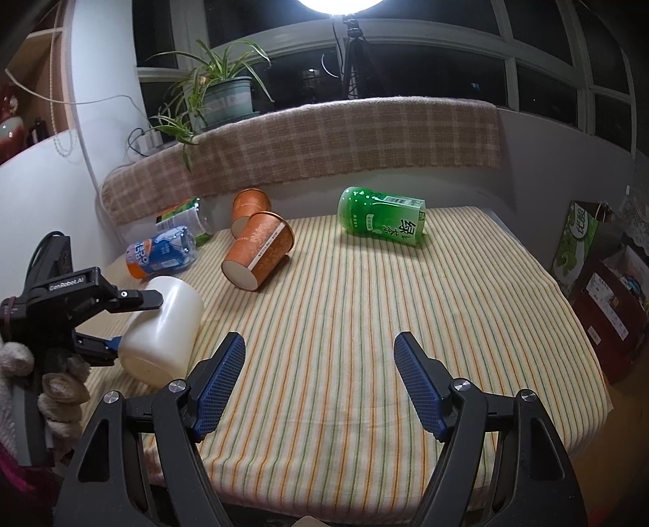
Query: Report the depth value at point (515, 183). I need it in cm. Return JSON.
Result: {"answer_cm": 39.0}
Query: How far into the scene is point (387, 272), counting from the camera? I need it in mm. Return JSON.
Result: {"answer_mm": 288}
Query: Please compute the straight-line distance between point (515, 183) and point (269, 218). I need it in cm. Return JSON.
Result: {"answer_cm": 50.6}
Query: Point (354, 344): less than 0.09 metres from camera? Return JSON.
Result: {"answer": false}
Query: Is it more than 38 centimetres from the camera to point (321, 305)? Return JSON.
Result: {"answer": false}
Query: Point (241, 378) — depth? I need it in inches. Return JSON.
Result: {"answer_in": 8.0}
